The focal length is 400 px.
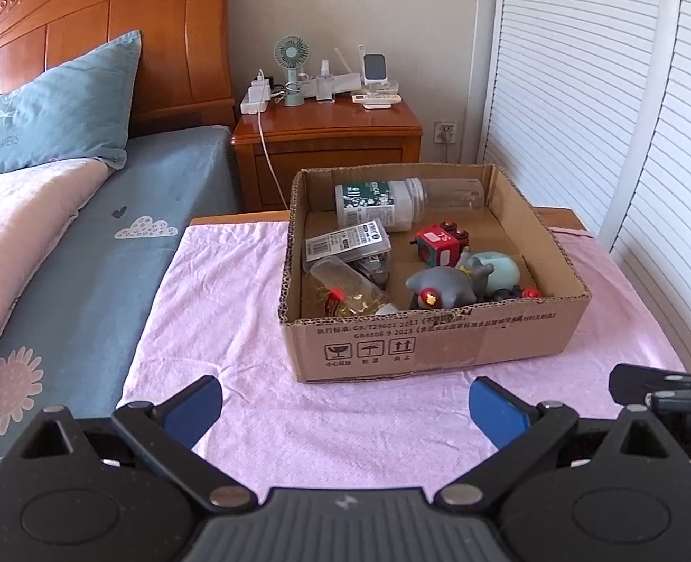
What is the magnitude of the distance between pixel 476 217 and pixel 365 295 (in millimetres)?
237

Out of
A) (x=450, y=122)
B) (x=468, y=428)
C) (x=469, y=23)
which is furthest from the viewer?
(x=450, y=122)

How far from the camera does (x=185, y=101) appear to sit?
0.981 m

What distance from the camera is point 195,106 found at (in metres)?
0.983

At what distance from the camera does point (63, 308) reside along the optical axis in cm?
49.8

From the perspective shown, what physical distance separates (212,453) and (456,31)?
4.408 feet

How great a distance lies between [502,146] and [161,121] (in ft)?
3.493

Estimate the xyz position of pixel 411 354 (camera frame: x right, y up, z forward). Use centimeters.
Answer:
(5.2, -5.7, 30.1)

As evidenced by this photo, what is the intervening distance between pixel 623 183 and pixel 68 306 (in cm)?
97.5

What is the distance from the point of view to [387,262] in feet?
1.271

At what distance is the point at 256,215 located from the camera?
50.9cm

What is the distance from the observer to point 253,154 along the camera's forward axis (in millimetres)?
921

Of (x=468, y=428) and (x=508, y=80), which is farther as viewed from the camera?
(x=508, y=80)

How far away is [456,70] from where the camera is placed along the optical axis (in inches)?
46.36

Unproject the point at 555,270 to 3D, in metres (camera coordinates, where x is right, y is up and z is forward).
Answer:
(0.198, 0.011, 0.335)

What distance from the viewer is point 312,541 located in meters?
0.048
